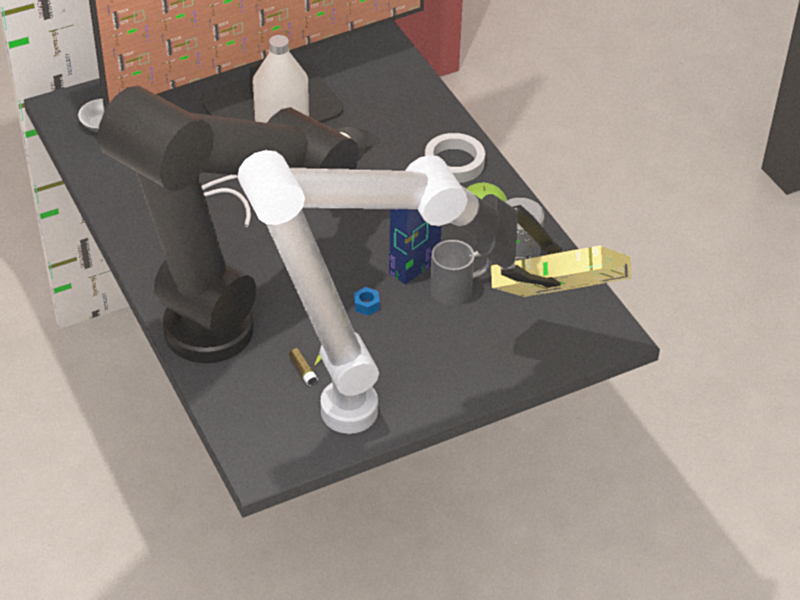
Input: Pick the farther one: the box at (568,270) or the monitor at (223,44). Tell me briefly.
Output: I'd go with the monitor.
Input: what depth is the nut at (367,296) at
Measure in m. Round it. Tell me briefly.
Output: The nut at (367,296) sits about 2.7 metres away.
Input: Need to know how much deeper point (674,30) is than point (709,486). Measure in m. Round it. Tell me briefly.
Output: I'd say 1.0 metres.
